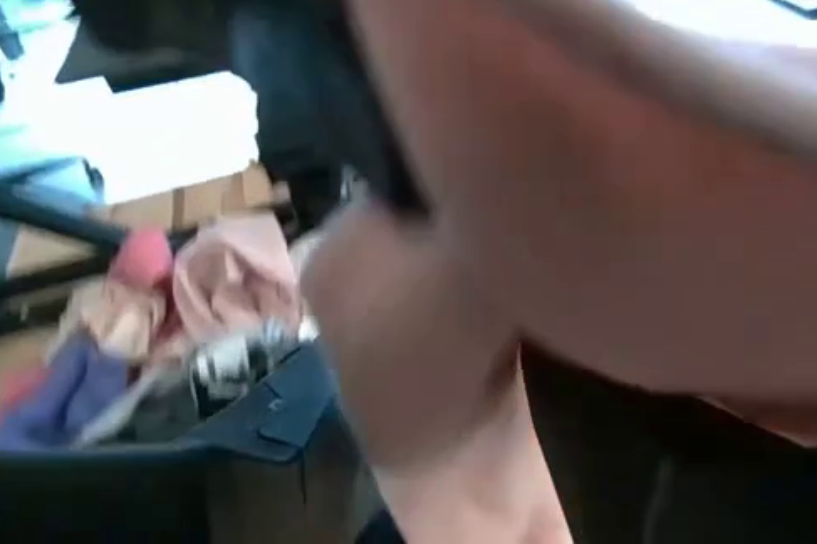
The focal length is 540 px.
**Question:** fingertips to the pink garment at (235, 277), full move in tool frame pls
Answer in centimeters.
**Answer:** The hand-frame displacement from the fingertips to the pink garment at (235, 277) is 16.0 cm to the left, 14.2 cm down and 33.9 cm forward.

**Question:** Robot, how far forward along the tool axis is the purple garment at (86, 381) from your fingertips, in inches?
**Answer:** 10.4 in forward.

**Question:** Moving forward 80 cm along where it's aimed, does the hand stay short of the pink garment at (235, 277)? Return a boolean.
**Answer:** False

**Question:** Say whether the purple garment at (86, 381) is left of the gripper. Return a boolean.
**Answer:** True

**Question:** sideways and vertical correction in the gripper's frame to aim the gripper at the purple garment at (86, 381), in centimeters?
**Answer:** To line the gripper up with the purple garment at (86, 381) in its own frame, it should move 26.4 cm to the left and 20.0 cm down.

